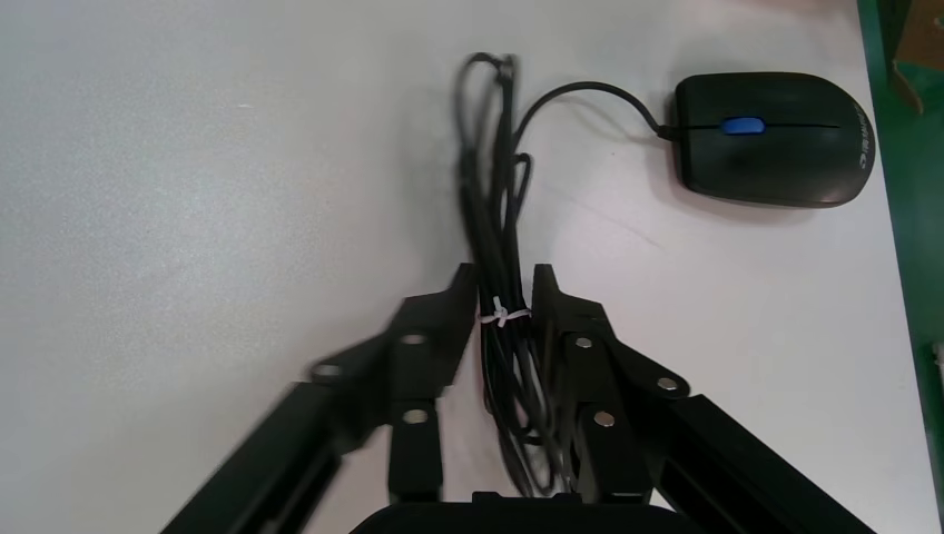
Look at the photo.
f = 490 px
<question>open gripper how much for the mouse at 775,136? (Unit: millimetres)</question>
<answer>58 mm</answer>
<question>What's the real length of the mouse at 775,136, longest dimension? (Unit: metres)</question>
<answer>0.089 m</answer>
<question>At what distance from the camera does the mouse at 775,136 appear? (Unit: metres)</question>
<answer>0.209 m</answer>
